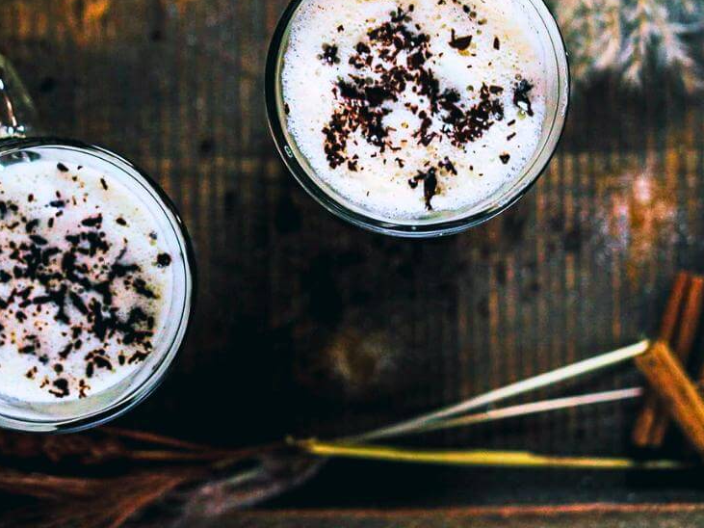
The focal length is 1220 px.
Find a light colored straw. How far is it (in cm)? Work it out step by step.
Position in the image: (488, 458)
Endpoints: (298, 444), (686, 464)
Apparent size = √((686 - 298)² + (464 - 444)²) = 389 px
Actual size ≈ 13.2 cm
Distance from the camera = focal length × actual size / apparent size = 1220 × 13.2 / 389 = 41.4 cm
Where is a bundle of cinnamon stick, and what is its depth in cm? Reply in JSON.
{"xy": [679, 382], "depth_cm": 41.3}
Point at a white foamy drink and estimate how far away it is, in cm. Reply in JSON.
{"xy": [413, 83], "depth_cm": 36.1}
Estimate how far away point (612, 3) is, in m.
0.404
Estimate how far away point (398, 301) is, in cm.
42.2
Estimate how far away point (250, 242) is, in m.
0.421
